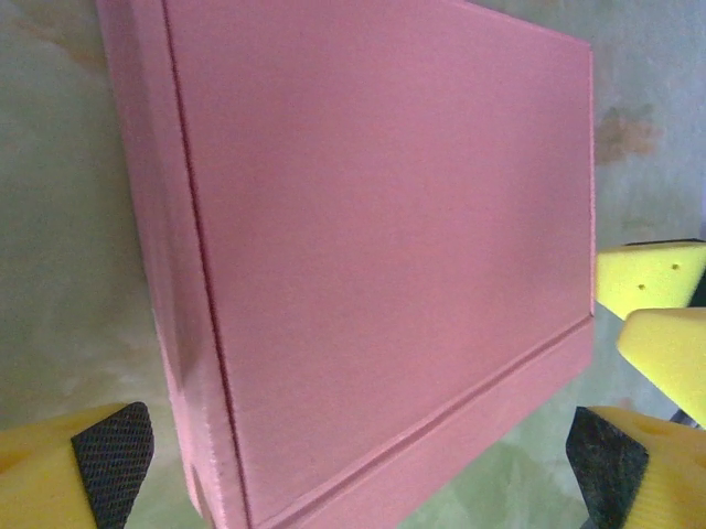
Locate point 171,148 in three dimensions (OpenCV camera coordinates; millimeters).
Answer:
(-34, -22, 81)

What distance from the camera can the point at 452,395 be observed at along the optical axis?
0.14 metres

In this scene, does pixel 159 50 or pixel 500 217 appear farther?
pixel 500 217

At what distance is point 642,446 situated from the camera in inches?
2.76

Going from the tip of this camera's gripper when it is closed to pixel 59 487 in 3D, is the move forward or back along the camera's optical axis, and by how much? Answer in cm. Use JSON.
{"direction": "back", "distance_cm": 2.9}

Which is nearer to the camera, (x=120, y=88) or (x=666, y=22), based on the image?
(x=120, y=88)

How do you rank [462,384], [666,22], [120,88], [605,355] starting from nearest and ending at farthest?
[120,88]
[462,384]
[605,355]
[666,22]

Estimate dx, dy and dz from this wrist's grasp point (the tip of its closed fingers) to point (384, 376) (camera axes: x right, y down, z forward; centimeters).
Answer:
(0.8, 0.1, 2.5)

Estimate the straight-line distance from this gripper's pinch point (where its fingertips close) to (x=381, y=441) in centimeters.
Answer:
3.4

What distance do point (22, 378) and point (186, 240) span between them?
0.157 ft

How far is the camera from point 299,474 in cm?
10.4

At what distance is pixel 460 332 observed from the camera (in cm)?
14.3

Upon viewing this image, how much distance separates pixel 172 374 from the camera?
104mm

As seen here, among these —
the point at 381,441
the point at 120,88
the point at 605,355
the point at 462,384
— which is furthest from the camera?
the point at 605,355

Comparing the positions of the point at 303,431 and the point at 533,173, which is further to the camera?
the point at 533,173

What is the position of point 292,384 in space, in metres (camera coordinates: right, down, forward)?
(-0.014, 0.028, 0.101)

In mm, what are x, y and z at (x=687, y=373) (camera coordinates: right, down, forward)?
(95, 31, 122)

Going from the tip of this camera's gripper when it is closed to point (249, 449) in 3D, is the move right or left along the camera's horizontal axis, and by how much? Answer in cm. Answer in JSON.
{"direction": "left", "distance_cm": 2.4}

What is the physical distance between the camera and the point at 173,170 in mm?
82

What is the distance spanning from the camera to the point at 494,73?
0.15 meters

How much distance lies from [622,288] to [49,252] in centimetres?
24.4

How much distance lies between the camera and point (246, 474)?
0.310ft

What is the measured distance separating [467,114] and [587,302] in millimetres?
126

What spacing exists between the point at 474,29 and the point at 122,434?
0.15 m

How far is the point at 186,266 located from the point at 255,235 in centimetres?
1.5

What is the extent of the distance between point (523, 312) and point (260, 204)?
12.1 centimetres

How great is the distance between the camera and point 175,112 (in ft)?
0.26
